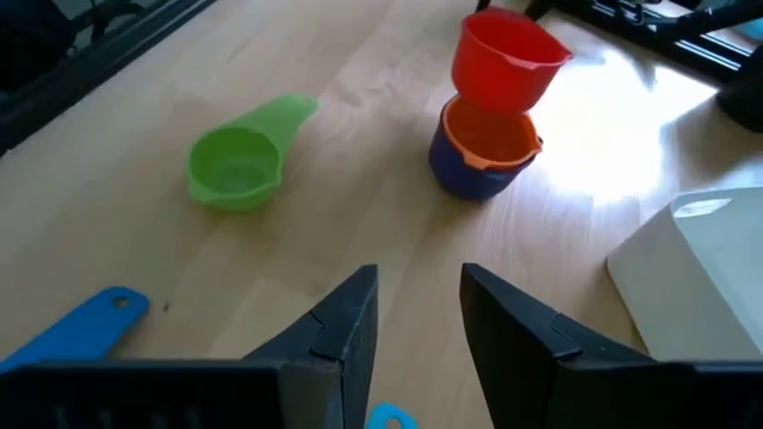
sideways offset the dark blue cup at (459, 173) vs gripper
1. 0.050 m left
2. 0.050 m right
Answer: 2
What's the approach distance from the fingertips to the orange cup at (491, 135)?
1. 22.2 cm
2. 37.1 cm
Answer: 1
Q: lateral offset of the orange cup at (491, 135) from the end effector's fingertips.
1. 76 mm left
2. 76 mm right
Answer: 2
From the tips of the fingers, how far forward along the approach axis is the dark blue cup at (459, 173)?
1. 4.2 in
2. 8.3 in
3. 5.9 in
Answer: 2
